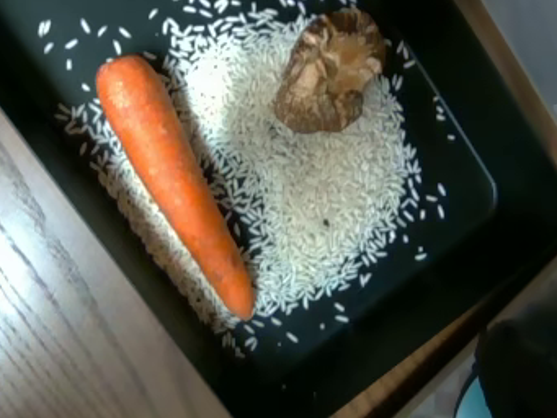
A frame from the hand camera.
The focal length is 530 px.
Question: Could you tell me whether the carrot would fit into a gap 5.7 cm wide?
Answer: yep

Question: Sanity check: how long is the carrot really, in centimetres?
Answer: 13.2

